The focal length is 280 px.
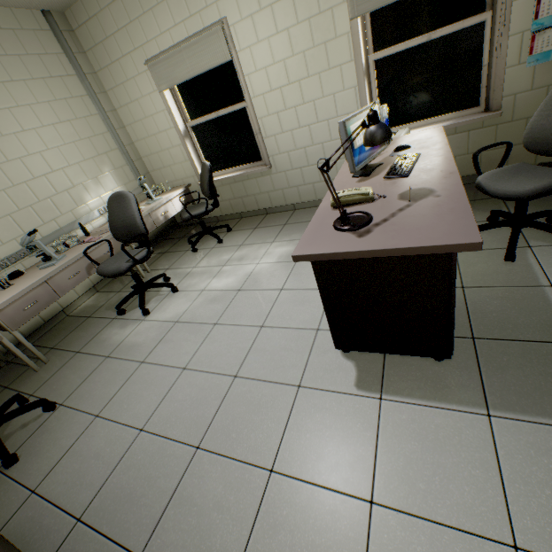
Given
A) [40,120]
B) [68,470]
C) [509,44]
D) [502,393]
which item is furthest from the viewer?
[40,120]

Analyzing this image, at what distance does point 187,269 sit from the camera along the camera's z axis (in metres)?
3.84

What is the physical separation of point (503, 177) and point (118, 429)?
3409 mm

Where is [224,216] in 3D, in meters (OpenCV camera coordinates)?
(-0.91, -1.05, 5.02)

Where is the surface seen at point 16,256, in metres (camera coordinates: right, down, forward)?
(-3.01, -0.23, 3.30)

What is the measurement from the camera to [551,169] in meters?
2.07

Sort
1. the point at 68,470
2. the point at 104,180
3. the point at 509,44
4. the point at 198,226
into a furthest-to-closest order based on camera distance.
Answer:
the point at 198,226 > the point at 104,180 > the point at 509,44 > the point at 68,470

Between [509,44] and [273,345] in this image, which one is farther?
[509,44]

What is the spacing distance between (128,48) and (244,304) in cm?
396

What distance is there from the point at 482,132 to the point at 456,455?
3.32m

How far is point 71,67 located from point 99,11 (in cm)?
81

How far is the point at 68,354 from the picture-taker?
2996 mm

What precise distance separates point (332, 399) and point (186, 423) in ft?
3.19

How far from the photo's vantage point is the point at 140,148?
480cm

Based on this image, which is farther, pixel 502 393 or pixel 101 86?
pixel 101 86

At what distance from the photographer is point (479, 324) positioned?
71.1 inches

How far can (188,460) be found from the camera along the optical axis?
1.66m

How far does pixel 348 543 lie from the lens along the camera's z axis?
1166 millimetres

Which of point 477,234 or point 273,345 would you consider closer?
point 477,234

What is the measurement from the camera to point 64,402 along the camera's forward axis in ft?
7.88

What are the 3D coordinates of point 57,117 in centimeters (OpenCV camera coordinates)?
(-290, -210, 377)

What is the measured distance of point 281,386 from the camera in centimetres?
188

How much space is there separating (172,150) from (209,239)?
1.59 meters
